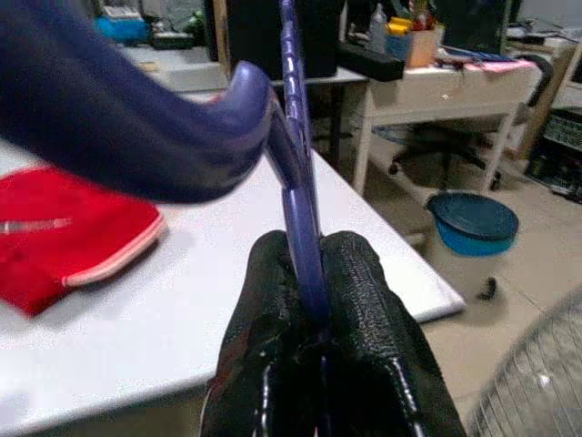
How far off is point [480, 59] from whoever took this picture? around 107.4 cm
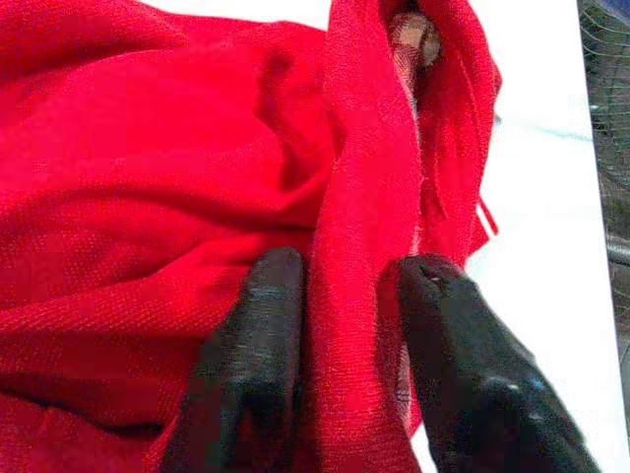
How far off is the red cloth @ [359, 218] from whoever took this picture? around 9.3 cm
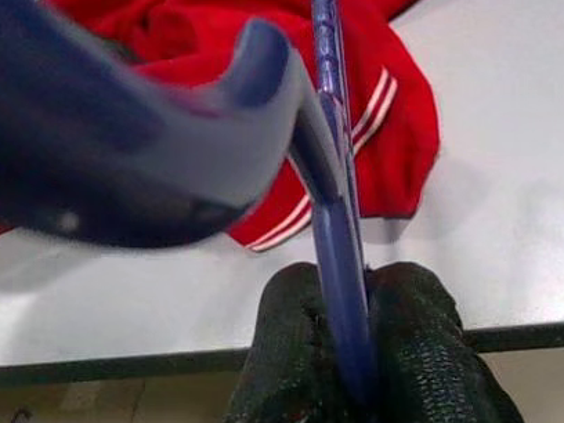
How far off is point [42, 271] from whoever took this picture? around 28.6 cm
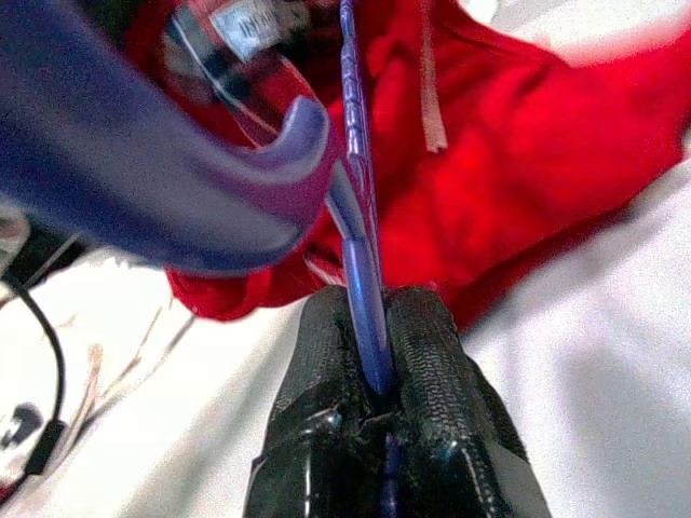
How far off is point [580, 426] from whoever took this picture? around 20.1 cm
